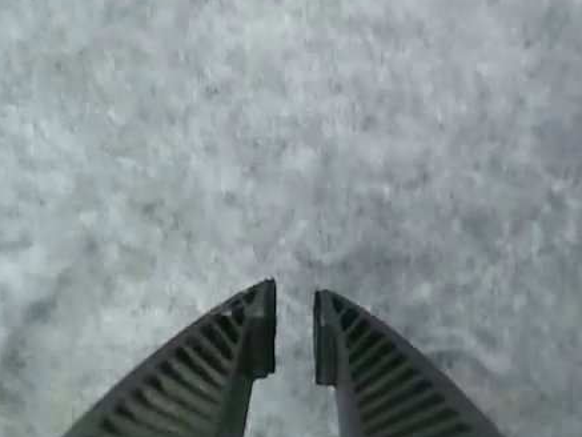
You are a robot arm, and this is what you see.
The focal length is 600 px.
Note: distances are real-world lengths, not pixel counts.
Input: How distant is the spot at <69, 316> from the spot at <554, 17>?
Output: Roughly 14.3 centimetres
Input: How far away from the viewer does the spot at <275, 215> sit?
Output: Roughly 15.0 centimetres
Input: Range to the spot at <249, 89>?
Output: Roughly 15.6 centimetres
Input: From where this photo was taken, how far away is the spot at <413, 41>?
Output: Roughly 15.4 centimetres
Input: Depth of the spot at <155, 8> from the viewer?
Output: Roughly 16.2 centimetres
Input: does the camera sit more than 6 centimetres from the spot at <380, 167>
Output: Yes
Input: If you stretched a string from the spot at <380, 167> straight to the spot at <249, 89>, how long would it be?
Output: Roughly 4.0 centimetres
